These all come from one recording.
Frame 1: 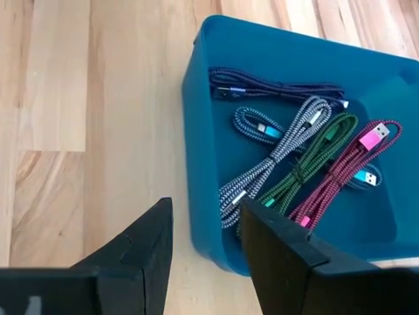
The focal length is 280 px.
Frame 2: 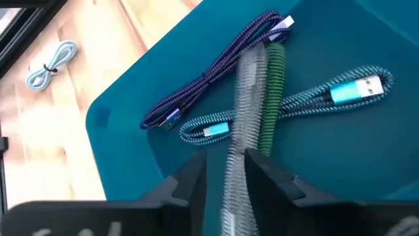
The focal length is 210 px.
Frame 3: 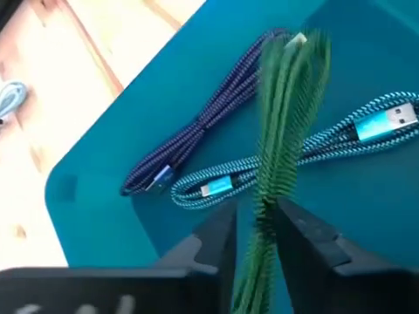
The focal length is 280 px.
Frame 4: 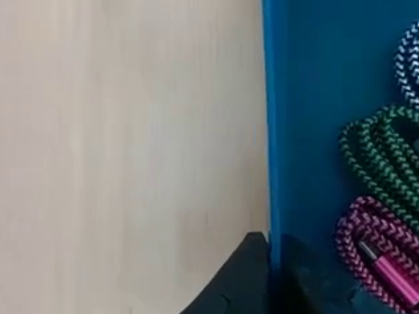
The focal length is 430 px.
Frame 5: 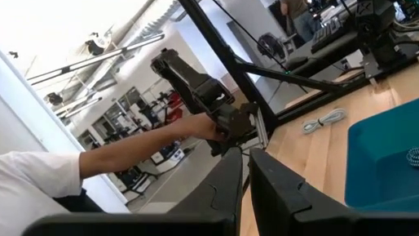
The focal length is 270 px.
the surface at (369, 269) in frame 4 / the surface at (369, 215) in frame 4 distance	1.8 centimeters
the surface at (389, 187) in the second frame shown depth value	14.1 centimeters
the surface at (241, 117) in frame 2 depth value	17.0 centimeters
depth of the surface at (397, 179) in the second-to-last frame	13.3 centimeters
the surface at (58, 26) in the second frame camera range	38.9 centimeters
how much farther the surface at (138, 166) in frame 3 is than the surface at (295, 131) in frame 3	11.2 centimeters
